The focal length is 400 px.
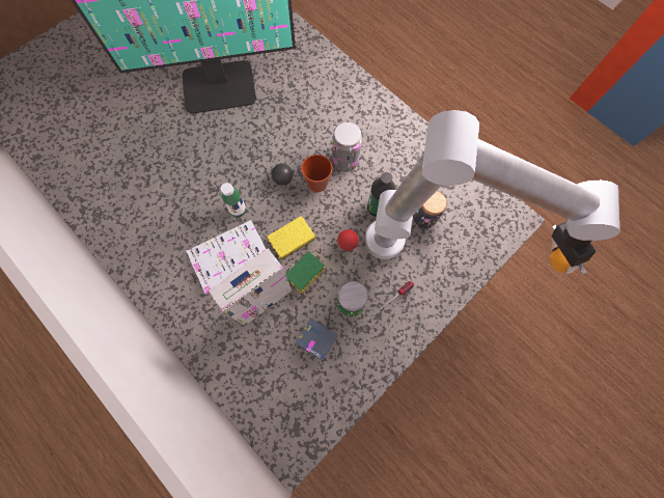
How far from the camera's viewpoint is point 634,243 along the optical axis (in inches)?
72.02

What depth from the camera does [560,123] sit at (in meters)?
2.018

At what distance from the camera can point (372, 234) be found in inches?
43.21

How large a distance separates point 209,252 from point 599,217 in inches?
35.35

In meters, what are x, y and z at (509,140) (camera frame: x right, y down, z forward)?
(0.873, -0.532, 1.985)

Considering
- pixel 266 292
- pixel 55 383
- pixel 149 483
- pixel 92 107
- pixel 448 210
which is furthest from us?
pixel 55 383

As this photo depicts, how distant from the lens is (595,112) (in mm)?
2008

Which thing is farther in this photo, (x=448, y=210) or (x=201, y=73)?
(x=201, y=73)

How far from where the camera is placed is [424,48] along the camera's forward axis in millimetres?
2153

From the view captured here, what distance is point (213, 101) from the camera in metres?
1.252

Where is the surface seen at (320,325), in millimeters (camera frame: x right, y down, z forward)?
(-30, 194, 1029)

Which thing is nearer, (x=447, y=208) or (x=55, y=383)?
(x=447, y=208)

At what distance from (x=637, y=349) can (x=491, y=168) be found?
1.543 m

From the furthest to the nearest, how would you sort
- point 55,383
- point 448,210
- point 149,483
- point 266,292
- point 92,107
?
point 55,383
point 149,483
point 92,107
point 448,210
point 266,292

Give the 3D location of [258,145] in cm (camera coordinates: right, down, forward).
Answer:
(-22.0, -31.1, 121.7)

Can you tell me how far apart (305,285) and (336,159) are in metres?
0.369

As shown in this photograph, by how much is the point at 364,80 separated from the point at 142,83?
2.311ft

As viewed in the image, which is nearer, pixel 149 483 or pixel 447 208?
pixel 447 208

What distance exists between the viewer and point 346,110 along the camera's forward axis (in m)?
1.260

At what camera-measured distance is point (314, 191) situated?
116.8 cm

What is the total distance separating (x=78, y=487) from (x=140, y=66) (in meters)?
1.502

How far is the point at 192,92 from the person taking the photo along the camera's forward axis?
1261mm

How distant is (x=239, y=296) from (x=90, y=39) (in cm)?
110.4
